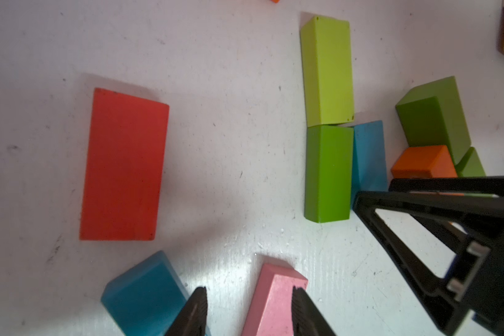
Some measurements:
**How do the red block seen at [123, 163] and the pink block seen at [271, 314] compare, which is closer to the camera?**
the red block

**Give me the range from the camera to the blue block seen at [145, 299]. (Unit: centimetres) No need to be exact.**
roughly 10 cm

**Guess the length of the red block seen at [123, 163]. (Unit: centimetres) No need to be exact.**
roughly 6 cm

